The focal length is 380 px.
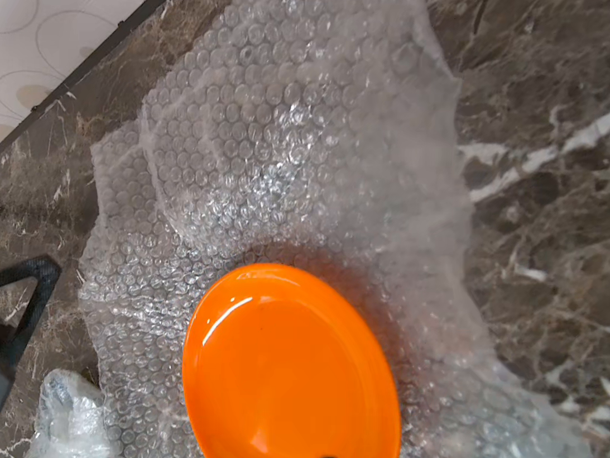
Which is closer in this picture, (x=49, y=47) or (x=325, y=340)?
(x=325, y=340)

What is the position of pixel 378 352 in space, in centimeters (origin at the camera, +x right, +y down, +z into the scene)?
(3.5, 6.0, 20.3)

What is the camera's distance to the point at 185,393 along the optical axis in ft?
0.836

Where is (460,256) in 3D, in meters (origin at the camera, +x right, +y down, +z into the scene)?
(0.071, 0.014, 0.203)

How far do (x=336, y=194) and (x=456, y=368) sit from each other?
0.105 metres

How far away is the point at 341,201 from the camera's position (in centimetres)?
23.1

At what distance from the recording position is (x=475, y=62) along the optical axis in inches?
8.07

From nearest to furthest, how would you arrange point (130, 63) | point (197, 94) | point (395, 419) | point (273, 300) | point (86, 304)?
point (395, 419), point (273, 300), point (197, 94), point (130, 63), point (86, 304)

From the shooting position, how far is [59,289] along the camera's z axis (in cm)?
37.2

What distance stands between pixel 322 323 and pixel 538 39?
6.08 inches

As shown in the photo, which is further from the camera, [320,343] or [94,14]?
[94,14]

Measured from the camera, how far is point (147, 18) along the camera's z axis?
31.3cm

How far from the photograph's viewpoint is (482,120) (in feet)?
0.664

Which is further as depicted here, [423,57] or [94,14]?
[94,14]

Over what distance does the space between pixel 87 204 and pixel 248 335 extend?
227 millimetres

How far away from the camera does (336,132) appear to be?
23.4 cm

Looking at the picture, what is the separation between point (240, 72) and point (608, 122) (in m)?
0.193

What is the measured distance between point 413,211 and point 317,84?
92mm

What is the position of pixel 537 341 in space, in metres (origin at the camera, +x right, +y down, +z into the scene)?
(0.098, 0.047, 0.188)

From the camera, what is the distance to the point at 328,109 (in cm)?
23.7

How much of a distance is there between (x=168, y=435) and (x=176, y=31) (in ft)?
1.015

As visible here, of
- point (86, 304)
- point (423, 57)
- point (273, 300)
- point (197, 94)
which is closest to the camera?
point (423, 57)

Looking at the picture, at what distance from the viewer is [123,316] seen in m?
0.318
